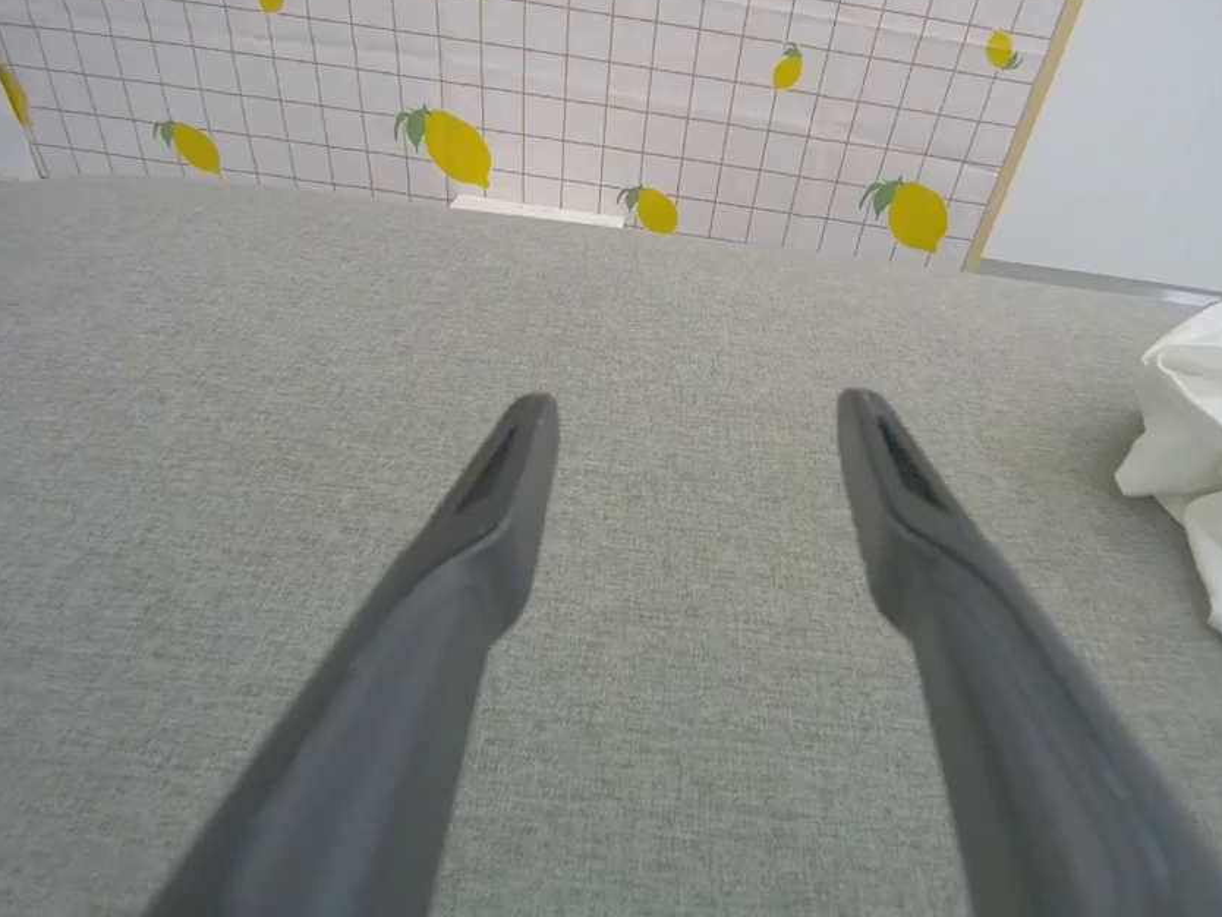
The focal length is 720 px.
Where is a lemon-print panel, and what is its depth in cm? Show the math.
Location: (558, 40)
Edge pixels: (2, 65), (1042, 65)
Apparent span = 1042 - 2 = 1040 px
Real span ~ 125.1 cm
Depth = focal length * real span / apparent span = 720 * 125.1 / 1040 = 86.6 cm
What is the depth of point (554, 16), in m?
0.80
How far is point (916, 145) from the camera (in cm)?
86.2
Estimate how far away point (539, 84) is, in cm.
84.3
